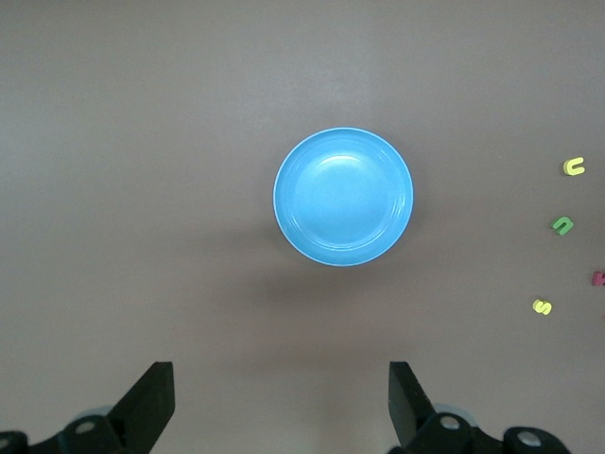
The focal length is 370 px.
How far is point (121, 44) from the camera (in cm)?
49.9
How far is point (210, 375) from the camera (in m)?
0.609
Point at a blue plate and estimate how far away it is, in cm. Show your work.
Position in the image: (343, 191)
Edges: (273, 196), (412, 196)
Size in the image = 412 - 273 = 139 px
Physical size ≈ 19.6 cm
Depth = focal length · physical size / size in the image = 370 · 19.6 / 139 = 52.2 cm
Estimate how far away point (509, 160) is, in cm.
52.6
